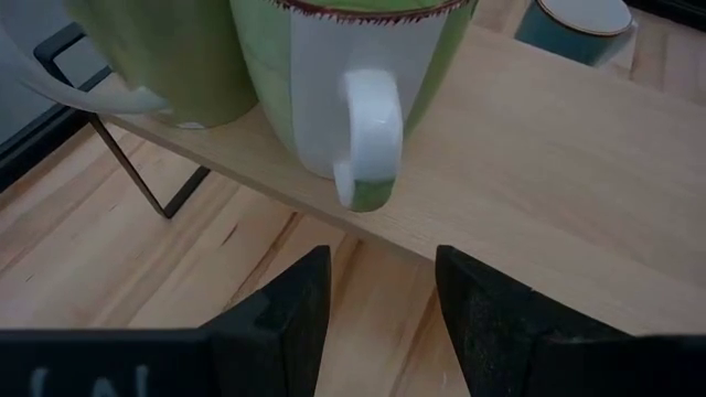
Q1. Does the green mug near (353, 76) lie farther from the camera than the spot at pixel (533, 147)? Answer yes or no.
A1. No.

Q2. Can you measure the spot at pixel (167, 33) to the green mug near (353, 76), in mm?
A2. Measured in 3D, the distance from the spot at pixel (167, 33) to the green mug near (353, 76) is 89mm.

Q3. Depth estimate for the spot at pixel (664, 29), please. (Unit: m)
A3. The z-distance from the camera to the spot at pixel (664, 29) is 0.587m.

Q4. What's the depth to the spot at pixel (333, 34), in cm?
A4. In camera coordinates, the spot at pixel (333, 34) has a depth of 10.1cm.

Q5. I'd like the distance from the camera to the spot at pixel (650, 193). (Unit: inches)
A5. From the viewpoint of this photo, the spot at pixel (650, 193) is 8.4in away.

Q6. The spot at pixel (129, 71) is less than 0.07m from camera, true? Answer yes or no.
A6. No.

